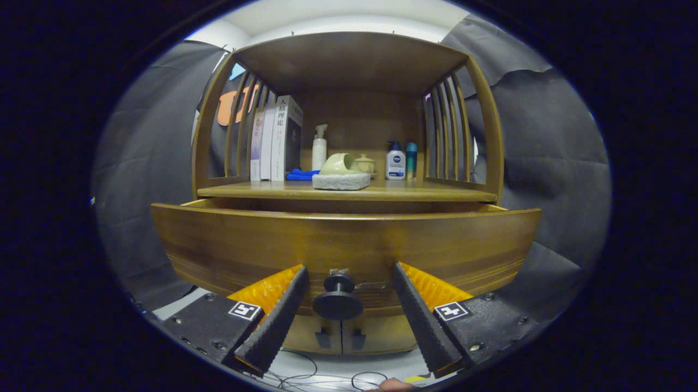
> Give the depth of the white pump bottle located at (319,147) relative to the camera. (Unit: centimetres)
50.4 centimetres.
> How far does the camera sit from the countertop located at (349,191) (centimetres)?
22.9 centimetres, roughly.
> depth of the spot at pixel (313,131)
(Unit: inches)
Somewhere near 21.3 inches.
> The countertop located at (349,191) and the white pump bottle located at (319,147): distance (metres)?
Roughly 0.338 metres.
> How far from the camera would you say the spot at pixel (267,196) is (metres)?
0.217 metres or so.
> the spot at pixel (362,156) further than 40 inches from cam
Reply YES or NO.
NO
